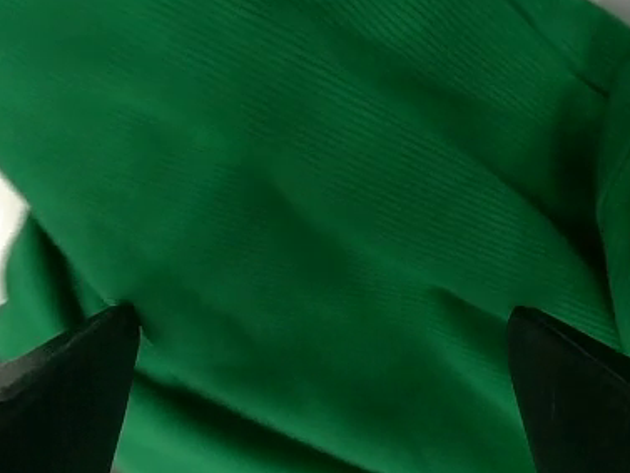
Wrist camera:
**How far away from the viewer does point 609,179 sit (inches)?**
5.5 inches

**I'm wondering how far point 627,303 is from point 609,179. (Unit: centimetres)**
2.7 centimetres

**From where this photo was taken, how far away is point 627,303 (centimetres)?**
14.2 centimetres

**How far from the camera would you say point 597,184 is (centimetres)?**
14.7 centimetres

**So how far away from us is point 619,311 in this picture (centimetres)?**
14.4 centimetres

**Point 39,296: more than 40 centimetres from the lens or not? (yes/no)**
no

